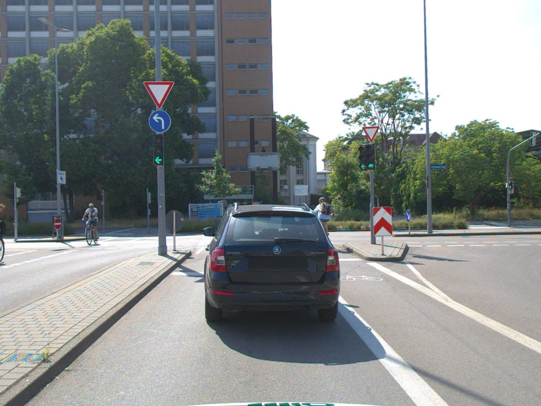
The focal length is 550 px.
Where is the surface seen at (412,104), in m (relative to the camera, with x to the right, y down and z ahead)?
(18.29, -12.19, 70.90)

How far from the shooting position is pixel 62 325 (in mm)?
6274

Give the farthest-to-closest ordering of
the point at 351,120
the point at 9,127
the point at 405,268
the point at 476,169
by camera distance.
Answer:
1. the point at 351,120
2. the point at 9,127
3. the point at 476,169
4. the point at 405,268

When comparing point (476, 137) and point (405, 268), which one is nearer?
point (405, 268)

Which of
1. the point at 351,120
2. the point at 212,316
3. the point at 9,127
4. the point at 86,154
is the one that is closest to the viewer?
the point at 212,316

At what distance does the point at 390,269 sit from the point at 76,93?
4632 centimetres

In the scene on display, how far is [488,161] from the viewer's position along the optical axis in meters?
43.6

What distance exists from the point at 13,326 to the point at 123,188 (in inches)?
1846

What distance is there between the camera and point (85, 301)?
7716mm

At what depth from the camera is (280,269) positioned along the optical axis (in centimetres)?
631

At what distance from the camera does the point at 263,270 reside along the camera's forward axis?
6.25 meters

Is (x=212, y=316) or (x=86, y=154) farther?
(x=86, y=154)

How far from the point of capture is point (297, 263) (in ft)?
20.8

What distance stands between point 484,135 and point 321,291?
1665 inches

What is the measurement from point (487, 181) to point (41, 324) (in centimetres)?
4511

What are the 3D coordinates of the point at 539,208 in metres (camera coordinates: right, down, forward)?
(23.39, 0.48, 47.79)

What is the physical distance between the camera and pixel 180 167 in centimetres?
6466

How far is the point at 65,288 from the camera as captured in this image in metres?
8.95

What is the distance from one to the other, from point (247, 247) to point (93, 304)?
2.62 metres

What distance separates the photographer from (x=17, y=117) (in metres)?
50.3

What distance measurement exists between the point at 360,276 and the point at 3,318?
7046 millimetres

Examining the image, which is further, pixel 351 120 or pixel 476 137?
pixel 351 120

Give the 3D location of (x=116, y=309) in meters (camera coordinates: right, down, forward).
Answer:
(-2.05, 1.35, 7.24)
